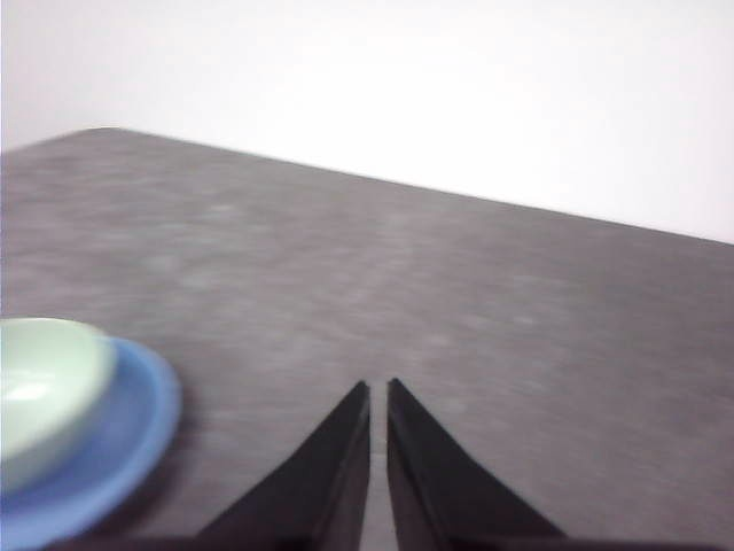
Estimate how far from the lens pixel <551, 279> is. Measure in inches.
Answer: 22.2 inches.
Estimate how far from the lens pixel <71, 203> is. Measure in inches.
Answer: 26.7 inches.
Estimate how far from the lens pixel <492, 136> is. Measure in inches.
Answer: 28.1 inches.
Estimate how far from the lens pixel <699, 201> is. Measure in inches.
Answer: 25.5 inches.
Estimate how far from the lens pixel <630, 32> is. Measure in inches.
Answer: 23.7 inches.
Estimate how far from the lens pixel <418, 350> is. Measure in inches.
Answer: 17.7 inches.
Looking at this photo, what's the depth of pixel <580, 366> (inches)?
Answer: 17.3 inches.
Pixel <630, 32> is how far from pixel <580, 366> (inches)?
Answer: 16.2 inches.
